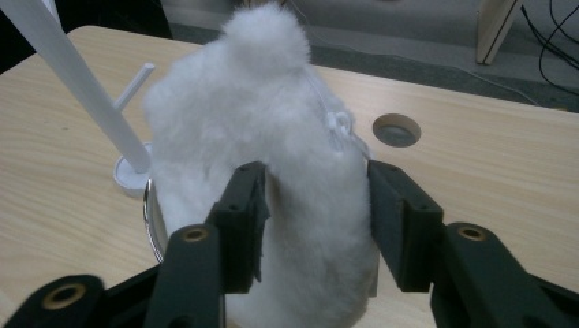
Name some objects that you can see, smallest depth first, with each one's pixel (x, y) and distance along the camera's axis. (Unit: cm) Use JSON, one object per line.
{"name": "white desk lamp", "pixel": [37, 21], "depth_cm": 17.4}
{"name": "black cable", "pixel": [546, 44], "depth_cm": 140.3}

